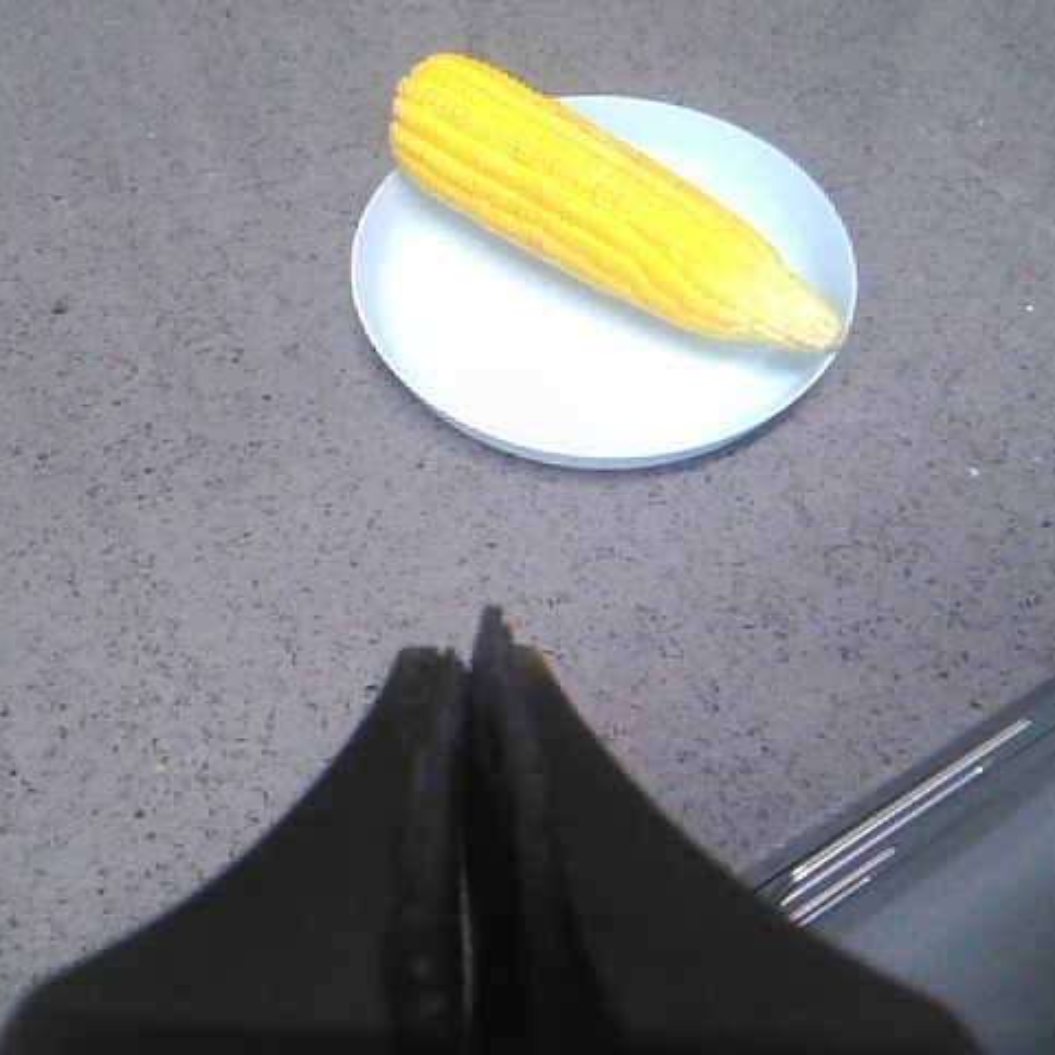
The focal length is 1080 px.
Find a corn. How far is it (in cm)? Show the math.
Position in the image: (489, 143)
Opposite edges: (396, 94), (838, 340)
Span in the image = sqrt((838 - 396)^2 + (340 - 94)^2) = 506 px
Actual span ≈ 17.9 cm
Depth = focal length * actual span / span in the image = 1080 * 17.9 / 506 = 38.2 cm
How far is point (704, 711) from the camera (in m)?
0.315
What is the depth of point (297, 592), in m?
0.341
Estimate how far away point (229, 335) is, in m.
0.402
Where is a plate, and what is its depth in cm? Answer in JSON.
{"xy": [552, 372], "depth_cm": 38.3}
